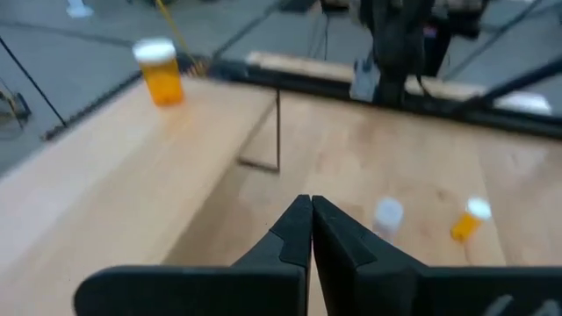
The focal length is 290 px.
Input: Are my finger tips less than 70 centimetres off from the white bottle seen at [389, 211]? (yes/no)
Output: Yes.
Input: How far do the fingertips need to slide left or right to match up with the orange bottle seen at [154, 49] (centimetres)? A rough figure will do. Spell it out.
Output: Left by sixteen centimetres.
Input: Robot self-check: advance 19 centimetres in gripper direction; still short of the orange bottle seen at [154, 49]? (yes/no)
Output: Yes.
